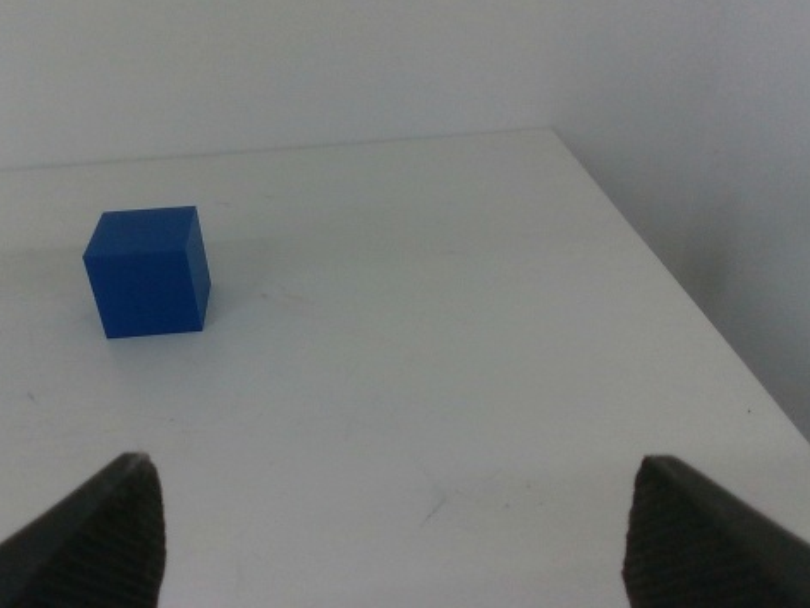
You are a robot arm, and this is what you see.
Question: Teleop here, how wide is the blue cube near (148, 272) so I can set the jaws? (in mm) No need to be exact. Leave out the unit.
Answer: 63

